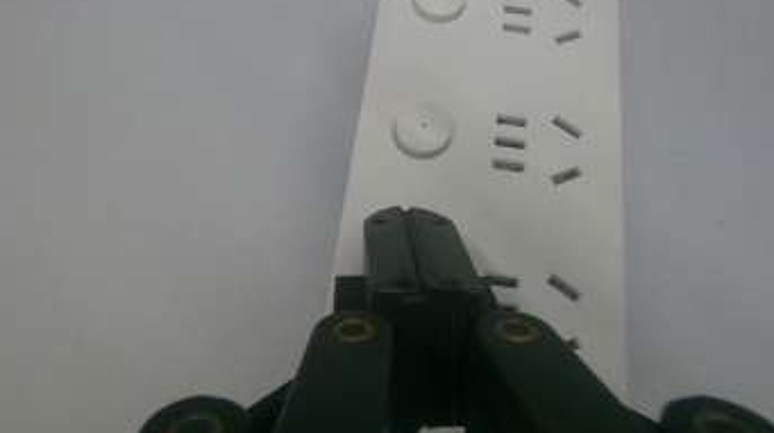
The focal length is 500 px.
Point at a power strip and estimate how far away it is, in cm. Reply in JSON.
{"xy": [491, 134], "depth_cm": 12.2}
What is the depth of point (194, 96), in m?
0.16
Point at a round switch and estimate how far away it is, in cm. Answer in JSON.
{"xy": [423, 125], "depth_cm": 12.2}
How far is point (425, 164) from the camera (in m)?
0.12
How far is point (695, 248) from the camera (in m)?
0.15
